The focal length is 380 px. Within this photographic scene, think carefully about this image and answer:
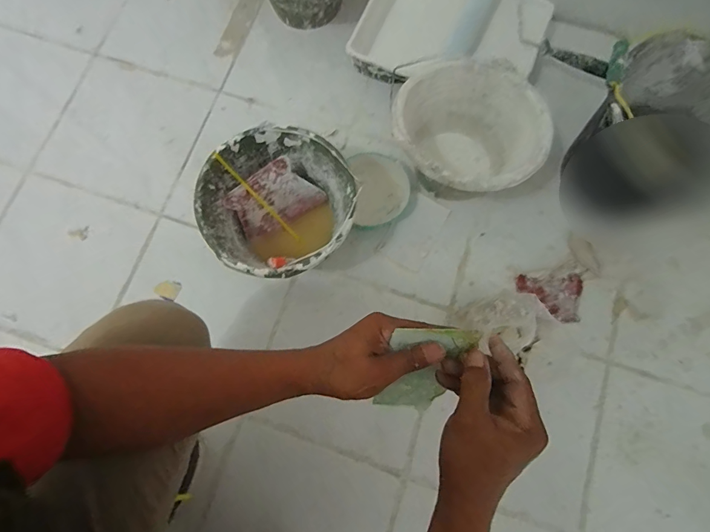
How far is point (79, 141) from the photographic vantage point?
2.707ft

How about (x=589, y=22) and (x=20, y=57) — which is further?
(x=20, y=57)

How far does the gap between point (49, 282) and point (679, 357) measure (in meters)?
1.24

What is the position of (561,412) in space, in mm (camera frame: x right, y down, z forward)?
(372, 264, 689)

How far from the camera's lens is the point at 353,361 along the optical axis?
1.165ft

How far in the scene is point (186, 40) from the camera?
0.90m

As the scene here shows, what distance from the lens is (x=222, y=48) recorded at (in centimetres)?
88.7

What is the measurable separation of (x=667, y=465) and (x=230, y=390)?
2.565 feet

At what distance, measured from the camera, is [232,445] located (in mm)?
675

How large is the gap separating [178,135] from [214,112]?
9.3cm

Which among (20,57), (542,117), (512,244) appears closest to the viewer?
(542,117)

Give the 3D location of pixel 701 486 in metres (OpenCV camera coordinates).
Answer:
(0.606, 0.385, 0.669)

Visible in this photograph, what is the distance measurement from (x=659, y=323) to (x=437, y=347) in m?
0.64

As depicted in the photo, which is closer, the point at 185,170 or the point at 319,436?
the point at 319,436

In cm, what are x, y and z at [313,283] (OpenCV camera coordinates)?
(-8.1, 3.4, 75.1)

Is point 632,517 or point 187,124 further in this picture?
point 187,124

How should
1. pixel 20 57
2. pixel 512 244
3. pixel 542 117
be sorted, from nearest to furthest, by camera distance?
pixel 542 117 < pixel 512 244 < pixel 20 57

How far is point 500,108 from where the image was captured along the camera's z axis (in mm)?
731

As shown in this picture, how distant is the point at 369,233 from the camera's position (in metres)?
0.78

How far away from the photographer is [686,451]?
2.243 feet

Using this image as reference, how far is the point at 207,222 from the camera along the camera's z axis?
619 millimetres

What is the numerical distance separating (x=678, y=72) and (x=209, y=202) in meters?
0.85

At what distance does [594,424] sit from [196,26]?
1.20 meters
